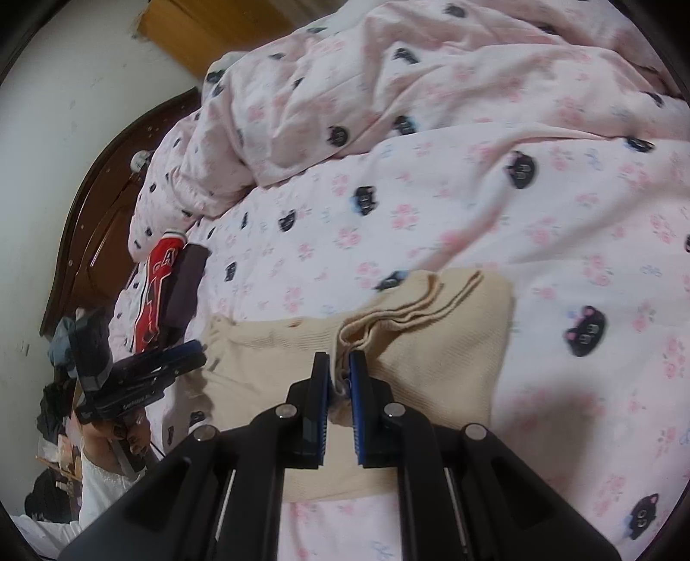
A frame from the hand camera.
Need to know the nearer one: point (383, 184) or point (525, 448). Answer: Point (525, 448).
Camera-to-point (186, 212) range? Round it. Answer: Roughly 60 cm.
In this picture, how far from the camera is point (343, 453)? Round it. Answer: Roughly 16 cm.
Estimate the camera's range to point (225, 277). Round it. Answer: Roughly 40 cm.
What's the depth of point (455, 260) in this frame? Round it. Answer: Roughly 18 cm.
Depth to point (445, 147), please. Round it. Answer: Roughly 20 cm.
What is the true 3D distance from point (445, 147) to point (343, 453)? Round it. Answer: Roughly 27 cm.
